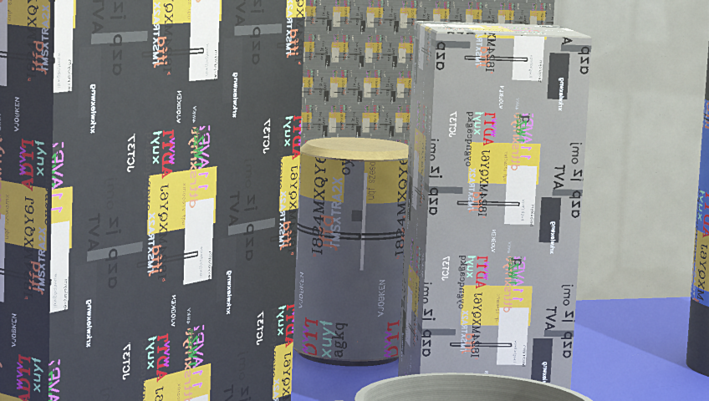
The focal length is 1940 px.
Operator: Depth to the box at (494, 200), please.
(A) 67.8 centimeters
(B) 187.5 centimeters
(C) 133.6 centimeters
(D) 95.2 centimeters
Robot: D
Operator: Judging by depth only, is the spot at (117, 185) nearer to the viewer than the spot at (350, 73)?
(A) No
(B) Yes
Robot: B
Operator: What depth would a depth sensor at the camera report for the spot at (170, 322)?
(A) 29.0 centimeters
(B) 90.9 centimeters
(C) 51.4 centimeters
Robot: B
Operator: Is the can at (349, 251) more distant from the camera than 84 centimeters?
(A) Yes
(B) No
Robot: A
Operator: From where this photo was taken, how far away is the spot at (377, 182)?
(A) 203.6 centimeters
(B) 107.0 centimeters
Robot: B
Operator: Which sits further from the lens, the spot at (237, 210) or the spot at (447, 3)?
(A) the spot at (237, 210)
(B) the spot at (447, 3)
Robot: B
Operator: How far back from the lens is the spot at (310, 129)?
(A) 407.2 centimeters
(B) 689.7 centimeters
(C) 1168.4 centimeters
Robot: A
